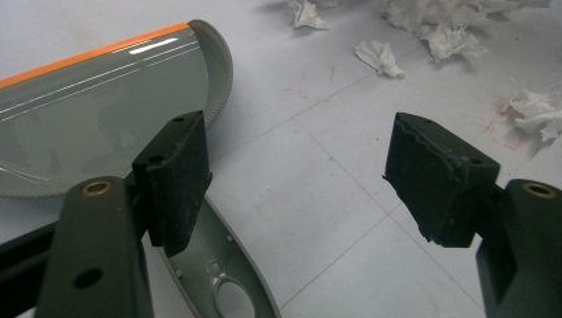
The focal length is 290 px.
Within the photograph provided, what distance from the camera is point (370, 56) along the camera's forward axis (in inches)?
10.00

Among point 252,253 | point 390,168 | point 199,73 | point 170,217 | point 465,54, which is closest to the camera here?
point 170,217

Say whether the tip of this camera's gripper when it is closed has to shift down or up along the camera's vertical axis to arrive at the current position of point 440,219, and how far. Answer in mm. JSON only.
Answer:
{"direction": "down", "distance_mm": 22}

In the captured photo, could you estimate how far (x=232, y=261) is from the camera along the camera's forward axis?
125 millimetres

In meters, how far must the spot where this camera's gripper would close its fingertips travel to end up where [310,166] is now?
0.085

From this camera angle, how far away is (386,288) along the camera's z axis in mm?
153

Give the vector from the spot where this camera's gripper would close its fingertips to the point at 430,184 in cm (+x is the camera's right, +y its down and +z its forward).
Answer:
(4.0, 1.2, -2.1)

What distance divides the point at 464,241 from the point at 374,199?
0.099m

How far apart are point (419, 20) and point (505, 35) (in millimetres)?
88

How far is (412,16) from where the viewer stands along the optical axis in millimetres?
294

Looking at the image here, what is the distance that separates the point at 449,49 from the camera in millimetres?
259

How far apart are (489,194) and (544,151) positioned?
19.4cm

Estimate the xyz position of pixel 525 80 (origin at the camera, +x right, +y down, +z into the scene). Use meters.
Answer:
(0.217, -0.070, 0.254)

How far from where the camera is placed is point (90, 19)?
25.6 centimetres

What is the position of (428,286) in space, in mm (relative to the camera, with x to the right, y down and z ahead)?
(80, 69, 155)

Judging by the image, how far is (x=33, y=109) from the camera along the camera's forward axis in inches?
7.74

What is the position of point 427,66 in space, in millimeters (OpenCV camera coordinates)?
(130, -82, 255)

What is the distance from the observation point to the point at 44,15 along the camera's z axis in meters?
0.253

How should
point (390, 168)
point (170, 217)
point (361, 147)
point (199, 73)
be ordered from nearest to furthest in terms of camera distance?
point (170, 217), point (390, 168), point (361, 147), point (199, 73)

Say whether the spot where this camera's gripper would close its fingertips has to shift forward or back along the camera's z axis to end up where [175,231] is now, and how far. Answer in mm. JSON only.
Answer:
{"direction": "back", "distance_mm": 24}

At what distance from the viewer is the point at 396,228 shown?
172 mm

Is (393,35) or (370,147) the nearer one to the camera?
(370,147)

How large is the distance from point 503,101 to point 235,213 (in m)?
0.236

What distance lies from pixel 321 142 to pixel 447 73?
143mm

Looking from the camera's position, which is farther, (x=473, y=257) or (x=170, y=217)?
(x=473, y=257)

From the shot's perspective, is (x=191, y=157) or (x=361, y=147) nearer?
(x=191, y=157)

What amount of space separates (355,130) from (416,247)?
8.8cm
